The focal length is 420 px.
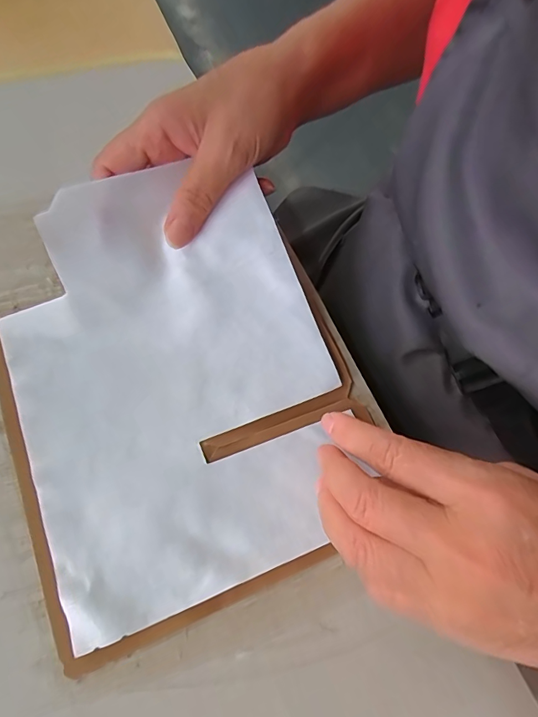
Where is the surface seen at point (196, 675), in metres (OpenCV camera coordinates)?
(-0.034, 0.149, 0.196)

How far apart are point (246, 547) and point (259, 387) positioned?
0.288 ft

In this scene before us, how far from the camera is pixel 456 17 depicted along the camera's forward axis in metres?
0.224

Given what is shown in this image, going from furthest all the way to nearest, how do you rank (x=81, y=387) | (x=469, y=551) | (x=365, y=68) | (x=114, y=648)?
(x=365, y=68), (x=81, y=387), (x=114, y=648), (x=469, y=551)

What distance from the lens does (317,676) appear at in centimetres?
20.4

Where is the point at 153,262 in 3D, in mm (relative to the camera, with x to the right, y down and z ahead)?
(-72, -60, 259)

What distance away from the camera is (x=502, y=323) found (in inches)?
7.75

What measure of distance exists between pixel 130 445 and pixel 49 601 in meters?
0.081

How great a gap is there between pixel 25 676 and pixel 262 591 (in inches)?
4.47

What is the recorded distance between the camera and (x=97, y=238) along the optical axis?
9.53 inches

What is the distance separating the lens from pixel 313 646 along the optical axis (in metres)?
0.209

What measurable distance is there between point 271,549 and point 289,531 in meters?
0.013

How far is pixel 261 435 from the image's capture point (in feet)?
0.807

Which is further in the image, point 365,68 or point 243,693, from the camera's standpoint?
point 365,68

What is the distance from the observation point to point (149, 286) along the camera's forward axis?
0.258 meters

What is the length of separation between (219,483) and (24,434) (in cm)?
10.9

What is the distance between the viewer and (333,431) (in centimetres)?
21.6

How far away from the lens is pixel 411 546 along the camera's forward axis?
16.9cm

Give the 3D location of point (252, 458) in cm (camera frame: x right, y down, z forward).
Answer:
(-1.0, 5.7, 24.0)

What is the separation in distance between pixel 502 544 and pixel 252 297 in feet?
0.574

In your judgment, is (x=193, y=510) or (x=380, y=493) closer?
(x=380, y=493)

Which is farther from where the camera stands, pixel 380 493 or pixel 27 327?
pixel 27 327

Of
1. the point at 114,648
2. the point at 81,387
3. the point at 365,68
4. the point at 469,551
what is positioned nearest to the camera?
the point at 469,551
